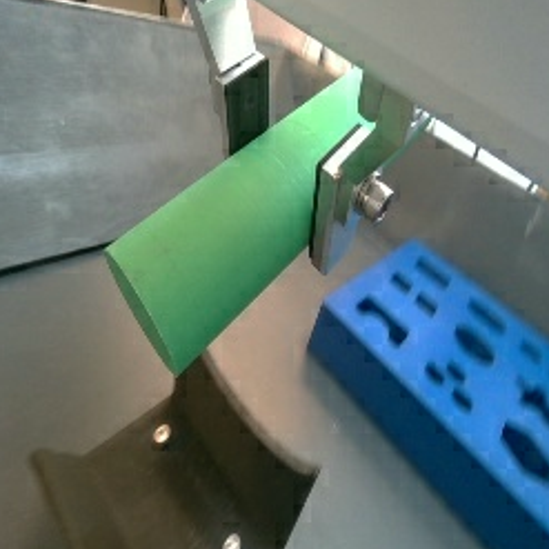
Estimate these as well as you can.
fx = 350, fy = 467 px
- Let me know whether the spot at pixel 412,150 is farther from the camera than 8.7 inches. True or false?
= True
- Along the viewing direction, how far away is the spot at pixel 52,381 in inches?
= 10.3
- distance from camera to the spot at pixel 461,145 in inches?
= 20.2
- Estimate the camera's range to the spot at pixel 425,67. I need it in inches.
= 2.5
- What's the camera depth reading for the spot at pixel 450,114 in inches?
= 2.5
